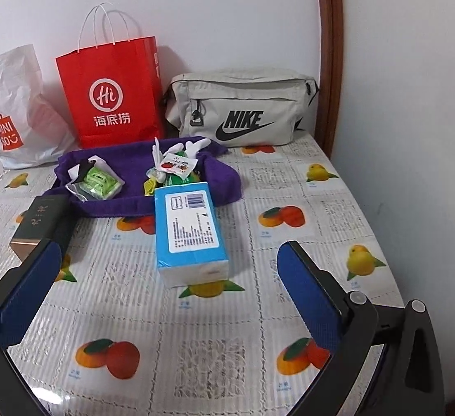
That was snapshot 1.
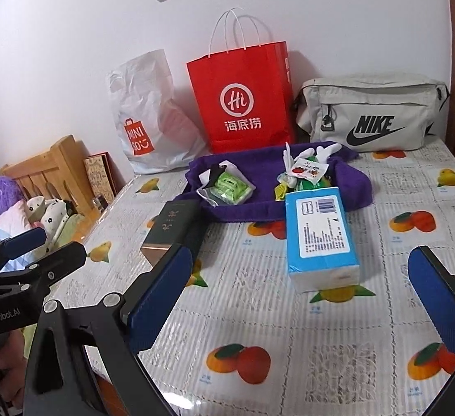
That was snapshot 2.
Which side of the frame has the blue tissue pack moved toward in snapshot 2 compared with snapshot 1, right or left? right
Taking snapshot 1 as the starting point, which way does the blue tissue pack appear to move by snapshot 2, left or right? right
